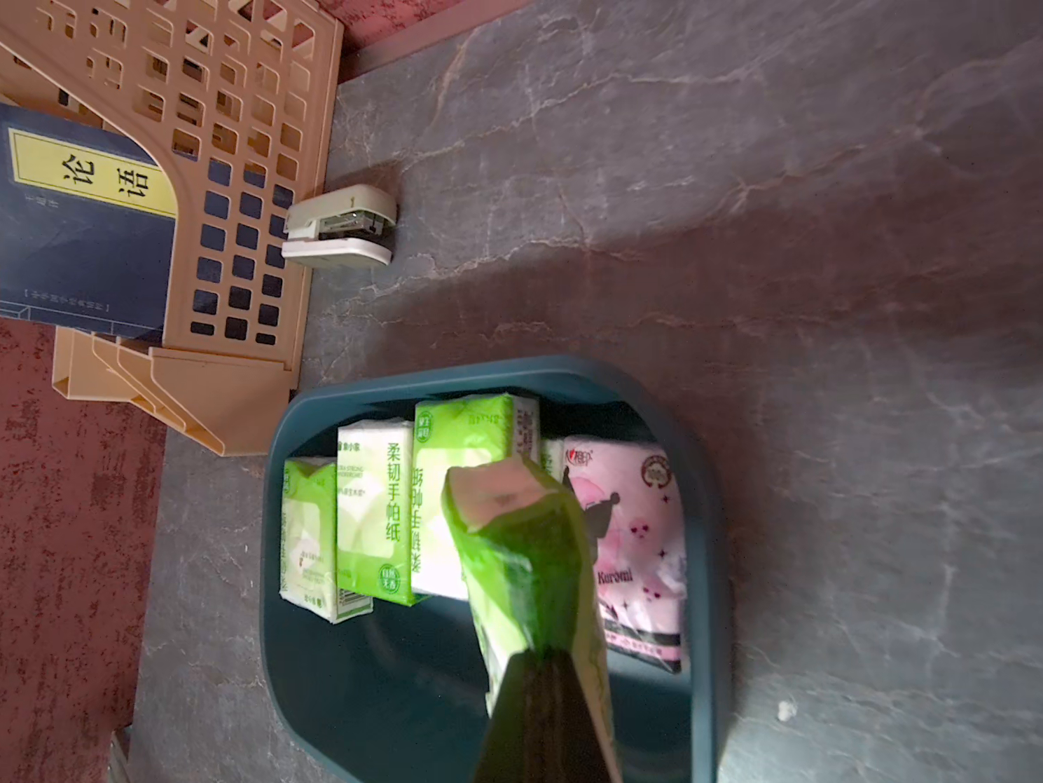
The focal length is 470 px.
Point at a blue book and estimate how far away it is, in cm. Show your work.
Pixel: (80, 200)
Opposite edges: (50, 322), (82, 125)
Apparent size = sqrt((82 - 50)**2 + (322 - 125)**2) = 200 px
True size ~ 12.9 cm
Distance from the camera = focal length * true size / apparent size = 470 * 12.9 / 200 = 30.3 cm
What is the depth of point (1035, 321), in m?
0.13
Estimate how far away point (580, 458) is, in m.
0.18
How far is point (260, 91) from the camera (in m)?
0.33
